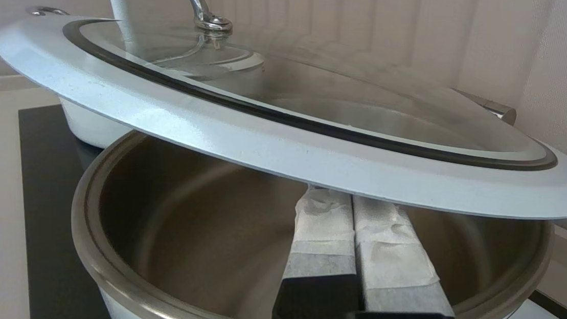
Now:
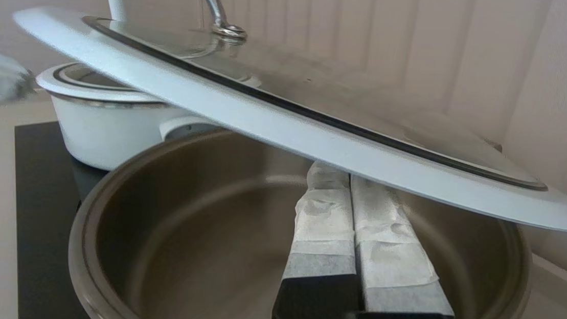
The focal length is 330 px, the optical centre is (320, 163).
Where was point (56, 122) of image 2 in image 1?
[59, 105]
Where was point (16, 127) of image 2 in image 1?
[20, 111]
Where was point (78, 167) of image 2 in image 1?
[83, 148]
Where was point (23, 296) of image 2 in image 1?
[34, 272]
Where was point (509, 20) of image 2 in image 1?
out of view
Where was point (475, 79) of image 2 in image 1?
[487, 42]
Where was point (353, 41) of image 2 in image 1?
[357, 10]
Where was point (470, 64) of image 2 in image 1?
[482, 26]
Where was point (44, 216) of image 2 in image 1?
[51, 196]
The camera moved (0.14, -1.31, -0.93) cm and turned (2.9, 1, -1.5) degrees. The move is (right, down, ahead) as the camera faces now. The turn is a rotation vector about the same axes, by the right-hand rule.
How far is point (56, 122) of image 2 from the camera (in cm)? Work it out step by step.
In image 1: (59, 105)
Lens distortion: small
Without the rotation = (59, 105) rotated by (-2.9, -1, 1.5) degrees = (53, 114)
Parallax in y = 114 - 122 = -8 px, too small to triangulate
Depth by eye: about 64.4 cm
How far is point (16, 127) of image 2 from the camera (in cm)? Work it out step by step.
In image 1: (20, 111)
Lens distortion: small
Without the rotation = (20, 111) rotated by (-2.9, -1, 1.5) degrees = (13, 119)
Parallax in y = 119 - 127 = -8 px, too small to triangulate
Depth by eye: about 60.6 cm
